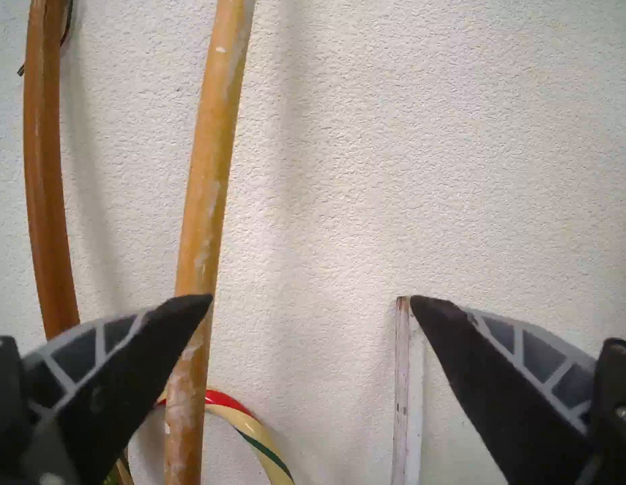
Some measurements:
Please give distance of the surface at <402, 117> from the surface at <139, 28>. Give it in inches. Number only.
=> 9.7
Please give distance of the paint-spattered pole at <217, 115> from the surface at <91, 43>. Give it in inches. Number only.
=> 7.8
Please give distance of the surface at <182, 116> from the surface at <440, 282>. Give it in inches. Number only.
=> 11.1
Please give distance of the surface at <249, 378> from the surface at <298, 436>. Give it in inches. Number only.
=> 3.6
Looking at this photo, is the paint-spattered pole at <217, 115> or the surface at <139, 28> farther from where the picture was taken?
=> surface at <139, 28>
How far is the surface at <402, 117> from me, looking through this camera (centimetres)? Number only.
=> 27.0
